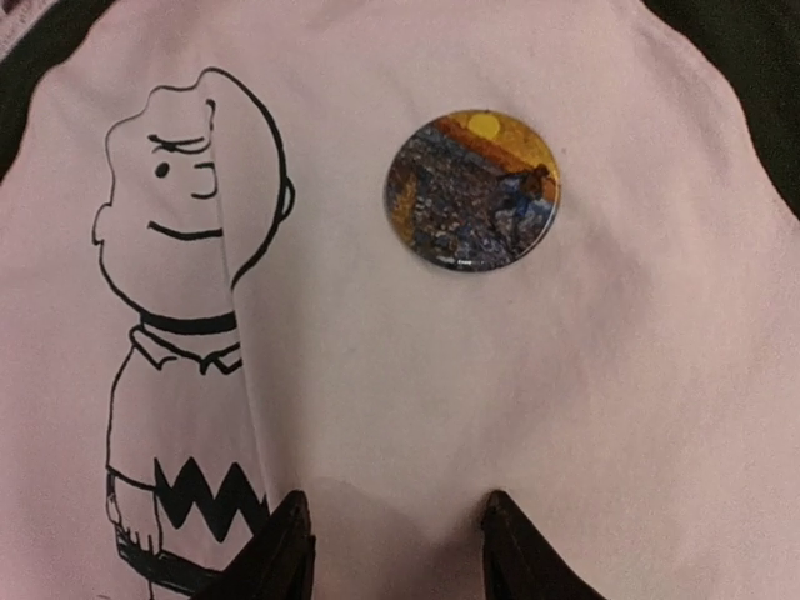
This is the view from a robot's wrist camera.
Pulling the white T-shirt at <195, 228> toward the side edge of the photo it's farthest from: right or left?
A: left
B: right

B

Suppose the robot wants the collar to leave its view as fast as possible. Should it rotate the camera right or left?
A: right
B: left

A

